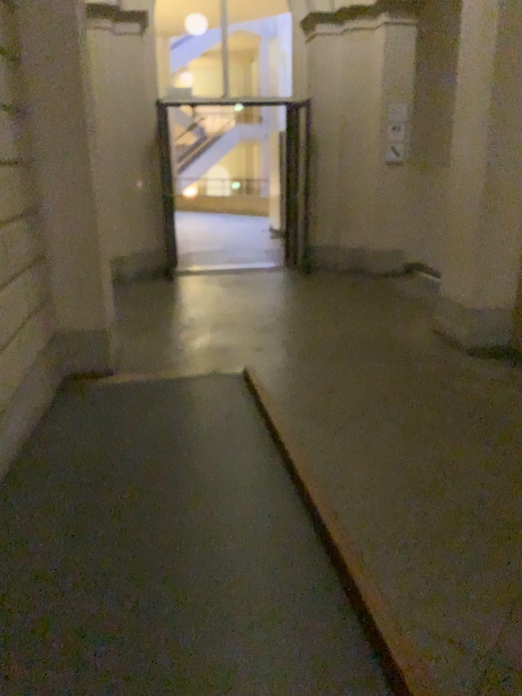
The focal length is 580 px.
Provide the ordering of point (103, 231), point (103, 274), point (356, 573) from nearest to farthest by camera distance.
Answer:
point (356, 573), point (103, 274), point (103, 231)

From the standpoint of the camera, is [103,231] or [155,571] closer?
[155,571]

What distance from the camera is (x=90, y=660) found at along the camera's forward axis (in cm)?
146

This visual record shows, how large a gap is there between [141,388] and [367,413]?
56.0 inches

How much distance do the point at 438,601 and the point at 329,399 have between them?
5.77 feet

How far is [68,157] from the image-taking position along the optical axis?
12.2 ft

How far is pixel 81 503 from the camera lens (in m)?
2.28

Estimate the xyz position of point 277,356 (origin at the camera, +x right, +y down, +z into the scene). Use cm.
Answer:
(13, 12, 444)

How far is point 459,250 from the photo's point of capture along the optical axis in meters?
4.41

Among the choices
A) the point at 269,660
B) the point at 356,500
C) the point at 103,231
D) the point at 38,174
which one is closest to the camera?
the point at 269,660

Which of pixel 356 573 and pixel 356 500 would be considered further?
pixel 356 500

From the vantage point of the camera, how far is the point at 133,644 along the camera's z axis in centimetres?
151

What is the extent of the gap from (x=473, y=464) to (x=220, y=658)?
183 centimetres

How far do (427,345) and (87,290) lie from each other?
263 cm

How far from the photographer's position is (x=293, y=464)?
2.40 m

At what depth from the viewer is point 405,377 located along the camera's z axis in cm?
401

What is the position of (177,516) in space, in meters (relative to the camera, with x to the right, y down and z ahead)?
(-0.31, 0.65, 2.15)

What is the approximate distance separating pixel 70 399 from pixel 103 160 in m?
2.03

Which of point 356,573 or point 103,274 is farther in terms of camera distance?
point 103,274

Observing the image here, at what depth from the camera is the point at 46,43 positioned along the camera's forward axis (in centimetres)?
349

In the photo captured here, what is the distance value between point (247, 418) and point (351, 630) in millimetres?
1670

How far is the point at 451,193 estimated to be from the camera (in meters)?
4.41

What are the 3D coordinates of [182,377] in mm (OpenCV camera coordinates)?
(-528, 255, 3967)
